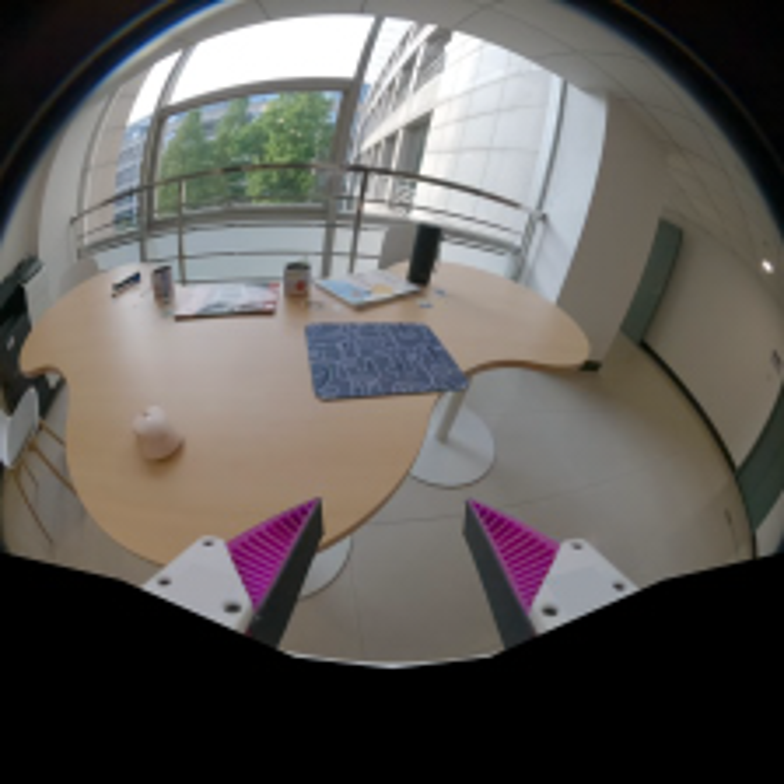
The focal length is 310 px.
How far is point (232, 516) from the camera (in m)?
0.316
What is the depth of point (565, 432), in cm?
172.3
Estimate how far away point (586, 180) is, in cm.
138.0
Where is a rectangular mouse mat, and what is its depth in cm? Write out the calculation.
Position in the image: (383, 358)
Edge pixels: (309, 362), (453, 362)
Size in the image = 453 − 309 = 144 px
Actual size ≈ 30.0 cm
Depth = focal length × actual size / size in the image = 310 × 30.0 / 144 = 64.6 cm
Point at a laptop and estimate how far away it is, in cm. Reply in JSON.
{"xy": [376, 288], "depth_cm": 88.1}
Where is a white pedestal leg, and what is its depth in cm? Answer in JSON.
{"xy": [460, 439], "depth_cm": 153.2}
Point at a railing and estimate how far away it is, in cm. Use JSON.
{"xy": [351, 194], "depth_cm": 173.3}
